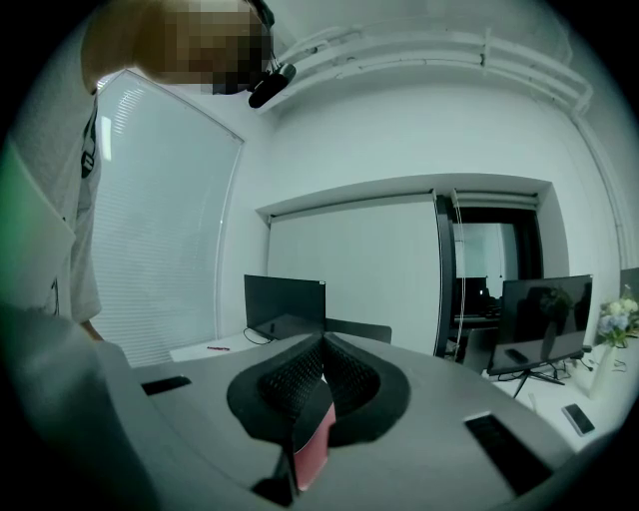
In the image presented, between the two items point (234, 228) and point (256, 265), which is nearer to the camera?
point (234, 228)

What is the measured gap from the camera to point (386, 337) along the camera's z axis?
63.3cm

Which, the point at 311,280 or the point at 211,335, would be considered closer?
the point at 311,280

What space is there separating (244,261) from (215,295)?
14.08 inches

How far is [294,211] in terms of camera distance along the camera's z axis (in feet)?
4.199

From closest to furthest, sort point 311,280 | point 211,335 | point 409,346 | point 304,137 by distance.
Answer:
point 311,280, point 409,346, point 211,335, point 304,137

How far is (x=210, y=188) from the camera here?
0.912 metres

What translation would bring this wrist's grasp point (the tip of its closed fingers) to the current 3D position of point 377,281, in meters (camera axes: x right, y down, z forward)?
(0.360, 0.097, 0.794)

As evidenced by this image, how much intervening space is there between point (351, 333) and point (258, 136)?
1.882 meters

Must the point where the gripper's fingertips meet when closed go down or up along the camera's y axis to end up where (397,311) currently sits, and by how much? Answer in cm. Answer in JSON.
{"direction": "down", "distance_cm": 27.4}

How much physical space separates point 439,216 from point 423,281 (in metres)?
0.442

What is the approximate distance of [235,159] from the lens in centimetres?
106.4

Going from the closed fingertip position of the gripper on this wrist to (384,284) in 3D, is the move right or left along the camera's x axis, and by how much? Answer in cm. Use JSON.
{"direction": "right", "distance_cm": 39.9}

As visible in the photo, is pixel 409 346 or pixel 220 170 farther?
pixel 220 170

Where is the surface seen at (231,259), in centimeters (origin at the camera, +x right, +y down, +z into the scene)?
(-70.6, 1.6, 107.5)

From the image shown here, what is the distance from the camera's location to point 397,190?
86.9 centimetres

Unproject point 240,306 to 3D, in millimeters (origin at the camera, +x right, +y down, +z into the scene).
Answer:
(-672, 406, 1127)

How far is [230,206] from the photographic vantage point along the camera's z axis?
105.2 cm

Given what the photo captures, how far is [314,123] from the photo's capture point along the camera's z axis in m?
1.131

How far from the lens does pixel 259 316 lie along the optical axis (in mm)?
888

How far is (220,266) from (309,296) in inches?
30.52

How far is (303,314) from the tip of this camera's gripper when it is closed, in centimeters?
63.4

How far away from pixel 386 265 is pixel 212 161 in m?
1.477

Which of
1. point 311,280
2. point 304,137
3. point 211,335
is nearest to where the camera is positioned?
point 311,280

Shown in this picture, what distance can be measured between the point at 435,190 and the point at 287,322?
1213 millimetres

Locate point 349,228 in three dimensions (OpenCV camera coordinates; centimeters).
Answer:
(19.8, -20.7, 102.0)

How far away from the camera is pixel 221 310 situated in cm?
97.9
